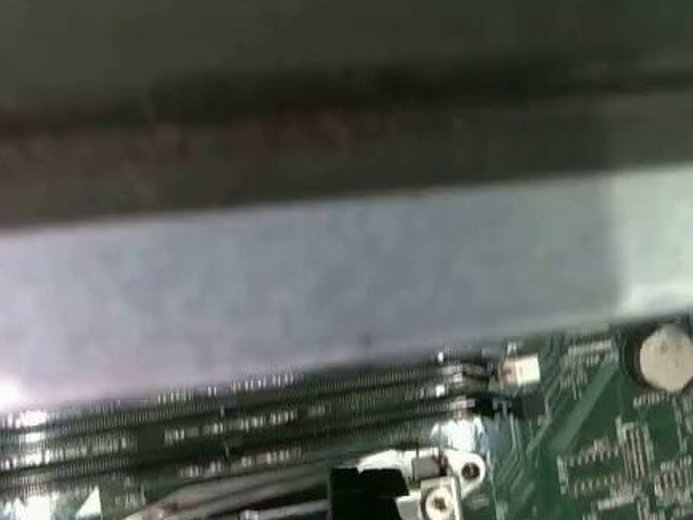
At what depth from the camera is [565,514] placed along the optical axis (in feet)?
0.62

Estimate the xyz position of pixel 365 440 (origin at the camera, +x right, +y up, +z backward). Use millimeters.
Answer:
(5, -50, -176)

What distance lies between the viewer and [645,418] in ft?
0.65

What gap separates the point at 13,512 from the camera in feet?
0.51

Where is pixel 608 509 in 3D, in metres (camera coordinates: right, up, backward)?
(0.079, -0.075, -0.193)

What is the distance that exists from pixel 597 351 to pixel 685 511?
58 millimetres

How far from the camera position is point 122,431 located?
0.16m

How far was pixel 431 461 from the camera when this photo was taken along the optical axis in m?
0.18

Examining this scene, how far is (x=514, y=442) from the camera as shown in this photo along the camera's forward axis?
18.7 centimetres

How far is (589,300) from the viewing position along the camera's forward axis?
0.417 feet

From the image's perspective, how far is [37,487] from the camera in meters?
0.16

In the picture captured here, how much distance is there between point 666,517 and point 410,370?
0.312ft

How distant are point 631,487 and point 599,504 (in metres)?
0.01

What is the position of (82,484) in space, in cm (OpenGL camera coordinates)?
(-6.7, -5.7, -15.9)

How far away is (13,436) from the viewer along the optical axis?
154 mm

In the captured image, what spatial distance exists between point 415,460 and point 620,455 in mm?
67

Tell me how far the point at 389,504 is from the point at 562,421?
0.268ft
